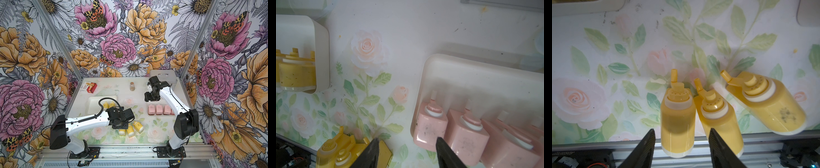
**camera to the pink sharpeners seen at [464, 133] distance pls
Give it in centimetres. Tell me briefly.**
It's roughly 15.6cm from the lens.

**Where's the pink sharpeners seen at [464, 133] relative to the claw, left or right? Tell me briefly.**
I'd say right.

